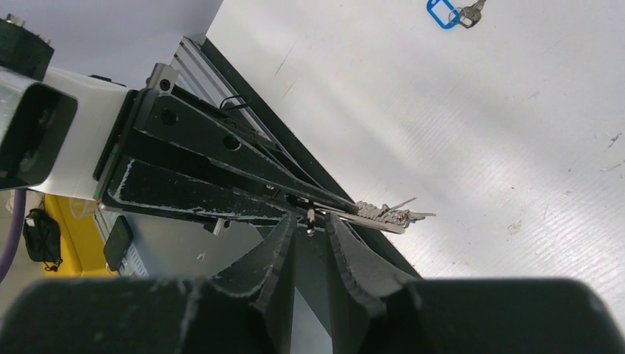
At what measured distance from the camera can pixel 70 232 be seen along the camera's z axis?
77.45 inches

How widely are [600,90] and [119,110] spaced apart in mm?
394

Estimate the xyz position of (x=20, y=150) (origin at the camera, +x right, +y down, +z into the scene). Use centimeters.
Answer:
(-11.7, -1.2, 12.6)

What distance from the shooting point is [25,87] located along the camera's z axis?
113 millimetres

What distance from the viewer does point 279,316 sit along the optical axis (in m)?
0.080

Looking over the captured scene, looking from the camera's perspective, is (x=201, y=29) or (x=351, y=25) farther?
(x=201, y=29)

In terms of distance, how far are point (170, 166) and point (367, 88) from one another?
0.324 m

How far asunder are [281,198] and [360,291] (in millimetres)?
123

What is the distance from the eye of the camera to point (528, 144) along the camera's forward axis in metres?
0.326

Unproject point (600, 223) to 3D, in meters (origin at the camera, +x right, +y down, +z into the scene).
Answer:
(0.268, 0.040, 0.294)

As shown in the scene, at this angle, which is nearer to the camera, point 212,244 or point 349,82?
point 349,82

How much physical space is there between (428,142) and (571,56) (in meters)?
0.155

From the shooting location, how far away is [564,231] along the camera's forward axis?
1.014 feet

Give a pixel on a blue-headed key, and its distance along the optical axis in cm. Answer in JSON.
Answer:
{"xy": [441, 14], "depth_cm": 37.4}

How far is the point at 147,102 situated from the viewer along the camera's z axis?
152mm

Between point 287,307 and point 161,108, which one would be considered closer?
point 287,307

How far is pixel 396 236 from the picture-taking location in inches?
15.88

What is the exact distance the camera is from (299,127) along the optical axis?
0.490 metres
